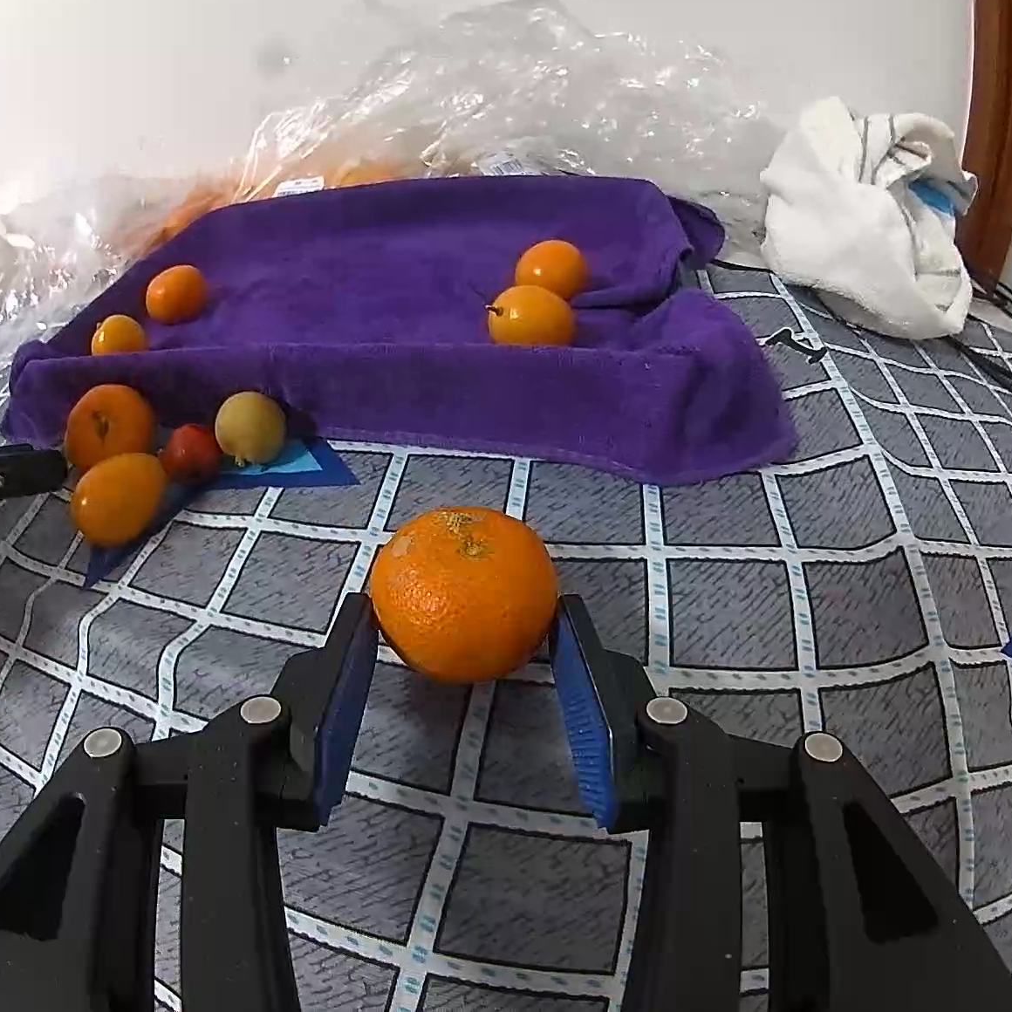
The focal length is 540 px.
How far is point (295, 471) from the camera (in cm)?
19.1
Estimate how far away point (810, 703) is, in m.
0.107
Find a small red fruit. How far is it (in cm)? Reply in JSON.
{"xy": [188, 454], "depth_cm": 18.3}
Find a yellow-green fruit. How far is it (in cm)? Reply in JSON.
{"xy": [251, 427], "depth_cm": 18.4}
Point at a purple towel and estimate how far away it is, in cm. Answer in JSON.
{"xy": [348, 301], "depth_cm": 27.0}
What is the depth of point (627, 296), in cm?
22.1
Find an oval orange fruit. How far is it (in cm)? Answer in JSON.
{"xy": [464, 584], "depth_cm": 10.3}
